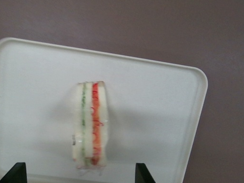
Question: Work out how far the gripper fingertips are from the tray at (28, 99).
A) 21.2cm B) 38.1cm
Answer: A

